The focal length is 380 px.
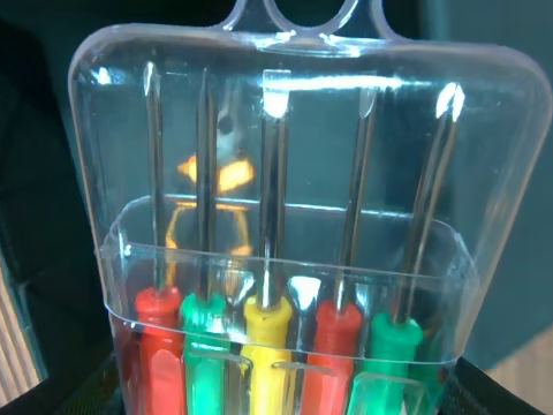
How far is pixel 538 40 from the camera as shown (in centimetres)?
21.3

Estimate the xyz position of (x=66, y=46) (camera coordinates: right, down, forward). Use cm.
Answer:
(-11.5, -8.8, 20.1)

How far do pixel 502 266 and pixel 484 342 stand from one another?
2.15 inches

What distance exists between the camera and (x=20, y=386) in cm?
24.5

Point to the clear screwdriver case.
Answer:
(287, 208)

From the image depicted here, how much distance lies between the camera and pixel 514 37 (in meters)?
0.213

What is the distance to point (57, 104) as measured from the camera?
0.207 metres

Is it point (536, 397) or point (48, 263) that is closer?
point (48, 263)

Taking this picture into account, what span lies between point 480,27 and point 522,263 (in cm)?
14.9

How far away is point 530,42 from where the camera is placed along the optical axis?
0.213 m

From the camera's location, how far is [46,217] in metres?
0.182

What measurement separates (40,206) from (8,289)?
1.72 inches

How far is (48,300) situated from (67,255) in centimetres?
2.9

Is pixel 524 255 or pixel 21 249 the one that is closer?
pixel 21 249

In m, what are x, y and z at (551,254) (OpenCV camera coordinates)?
(0.179, 0.030, 0.244)

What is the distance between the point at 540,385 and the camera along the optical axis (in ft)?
0.866

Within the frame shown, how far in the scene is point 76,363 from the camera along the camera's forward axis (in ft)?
0.227

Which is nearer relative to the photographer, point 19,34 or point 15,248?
point 15,248
